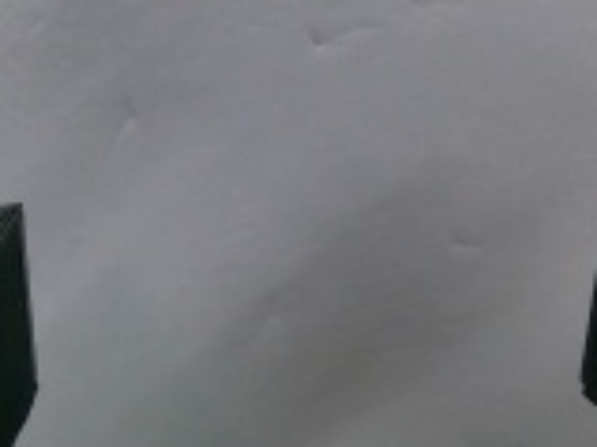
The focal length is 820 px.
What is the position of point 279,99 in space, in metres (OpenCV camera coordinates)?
(-0.004, -0.022, 0.142)

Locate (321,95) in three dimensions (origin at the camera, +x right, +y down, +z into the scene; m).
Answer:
(0.004, -0.022, 0.141)

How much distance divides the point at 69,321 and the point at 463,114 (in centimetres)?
8.2

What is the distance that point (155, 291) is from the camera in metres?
0.151

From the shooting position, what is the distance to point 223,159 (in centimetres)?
14.5

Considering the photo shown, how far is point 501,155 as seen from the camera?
14.1 cm

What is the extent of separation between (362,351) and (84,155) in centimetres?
6.2

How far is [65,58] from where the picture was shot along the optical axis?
5.61 inches

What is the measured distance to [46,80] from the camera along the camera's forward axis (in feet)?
0.471

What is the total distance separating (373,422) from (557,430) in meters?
0.033

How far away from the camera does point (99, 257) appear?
0.494 feet

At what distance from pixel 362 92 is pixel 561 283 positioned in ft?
0.157

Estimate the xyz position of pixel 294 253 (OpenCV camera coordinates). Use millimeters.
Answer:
(-1, 5, 147)

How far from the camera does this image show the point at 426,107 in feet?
0.459

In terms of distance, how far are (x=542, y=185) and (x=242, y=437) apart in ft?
0.236

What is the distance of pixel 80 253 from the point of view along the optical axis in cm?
15.1

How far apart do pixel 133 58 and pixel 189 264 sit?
39mm

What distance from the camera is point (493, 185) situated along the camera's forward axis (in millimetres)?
142
